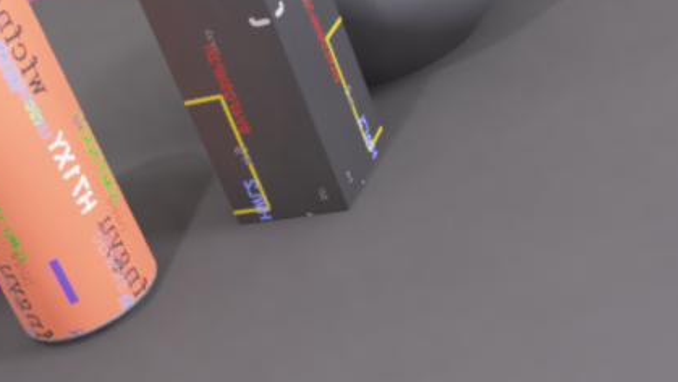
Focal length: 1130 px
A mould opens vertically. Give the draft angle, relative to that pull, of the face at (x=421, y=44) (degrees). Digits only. 41
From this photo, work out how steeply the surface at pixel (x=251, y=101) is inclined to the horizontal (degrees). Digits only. 90
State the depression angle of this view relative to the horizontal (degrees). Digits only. 27
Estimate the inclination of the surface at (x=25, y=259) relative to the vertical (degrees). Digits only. 0
